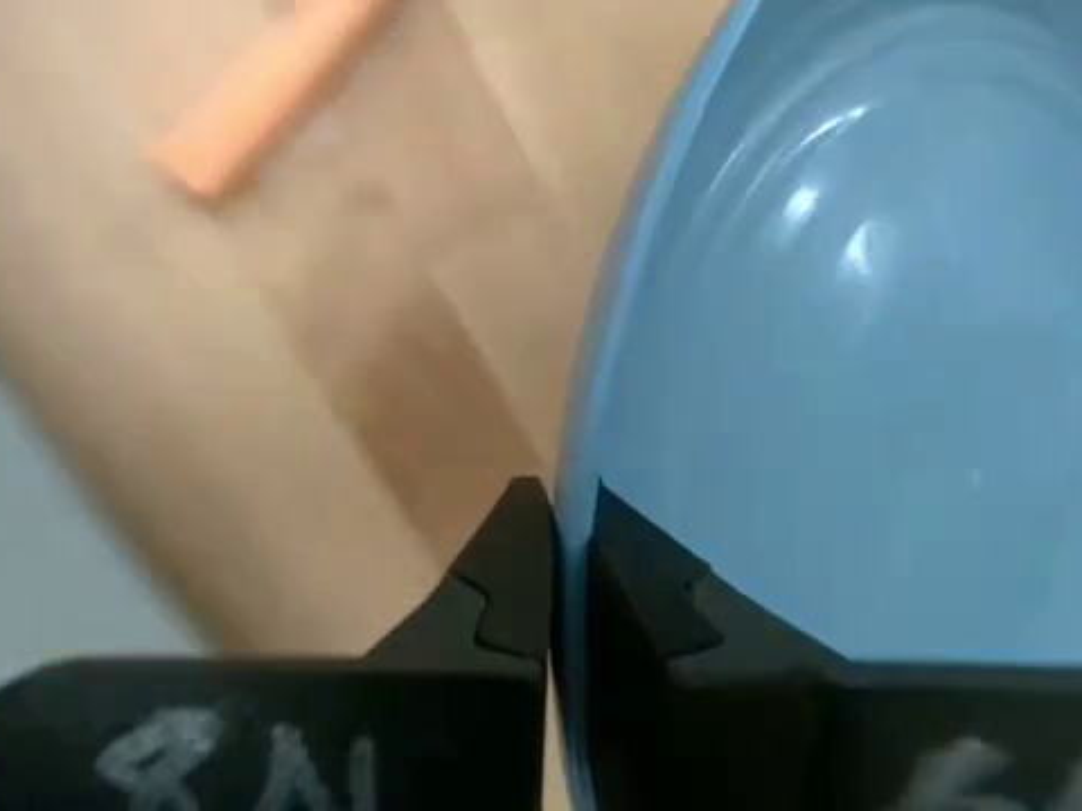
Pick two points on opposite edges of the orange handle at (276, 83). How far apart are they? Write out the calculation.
Actual size ≈ 2.4 cm
Edges: (244, 54), (306, 110)
Size in the image = √((306 − 244)² + (110 − 54)²) = 84 px
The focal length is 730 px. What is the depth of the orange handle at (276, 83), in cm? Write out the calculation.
Depth = focal length × actual size ÷ size in the image = 730 × 2.4 ÷ 84 = 20.9 cm
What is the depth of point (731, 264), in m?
0.120
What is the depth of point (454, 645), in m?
0.062
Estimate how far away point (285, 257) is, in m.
0.218
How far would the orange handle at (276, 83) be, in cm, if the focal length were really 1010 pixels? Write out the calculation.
Depth = focal length × actual size ÷ size in the image = 1010 × 2.4 ÷ 84 = 28.9 cm
